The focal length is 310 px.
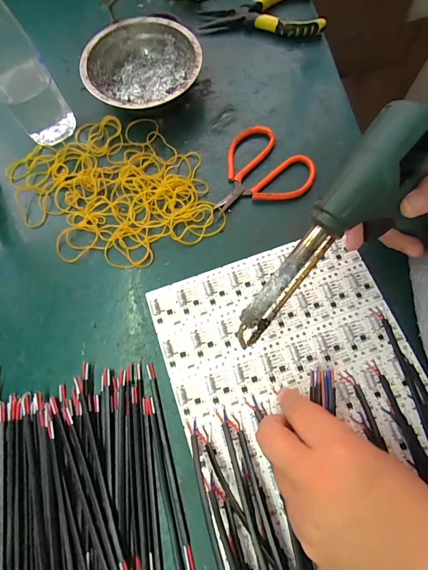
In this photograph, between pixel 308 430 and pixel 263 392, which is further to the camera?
pixel 263 392

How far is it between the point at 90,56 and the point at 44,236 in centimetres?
20.2

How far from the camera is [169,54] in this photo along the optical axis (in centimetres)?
34.8

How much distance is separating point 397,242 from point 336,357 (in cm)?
10.8

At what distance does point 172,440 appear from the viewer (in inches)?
10.12

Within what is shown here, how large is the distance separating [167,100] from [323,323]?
0.265 metres

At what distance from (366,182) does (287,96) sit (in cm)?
22.2

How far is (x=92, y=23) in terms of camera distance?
1.266 ft

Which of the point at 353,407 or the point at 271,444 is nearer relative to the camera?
the point at 271,444

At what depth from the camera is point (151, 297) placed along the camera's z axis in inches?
11.43

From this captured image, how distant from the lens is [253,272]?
0.964 feet

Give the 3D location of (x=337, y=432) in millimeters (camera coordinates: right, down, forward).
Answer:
(75, 88, 191)

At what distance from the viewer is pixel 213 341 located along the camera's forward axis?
0.909 feet

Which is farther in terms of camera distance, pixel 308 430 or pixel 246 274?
pixel 246 274

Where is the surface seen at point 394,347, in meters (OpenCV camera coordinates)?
(0.155, 0.053, 0.268)

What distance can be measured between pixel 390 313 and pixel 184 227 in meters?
0.207

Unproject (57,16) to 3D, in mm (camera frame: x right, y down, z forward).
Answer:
(-210, -361, 400)

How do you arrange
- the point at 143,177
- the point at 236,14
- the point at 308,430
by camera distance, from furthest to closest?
1. the point at 236,14
2. the point at 143,177
3. the point at 308,430

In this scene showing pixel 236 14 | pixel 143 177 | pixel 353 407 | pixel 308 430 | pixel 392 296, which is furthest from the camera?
pixel 236 14

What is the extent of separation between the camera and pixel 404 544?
0.530 feet

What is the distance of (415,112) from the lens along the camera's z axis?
17.2cm

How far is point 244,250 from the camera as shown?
30.2 centimetres

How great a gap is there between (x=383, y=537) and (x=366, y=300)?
0.172m
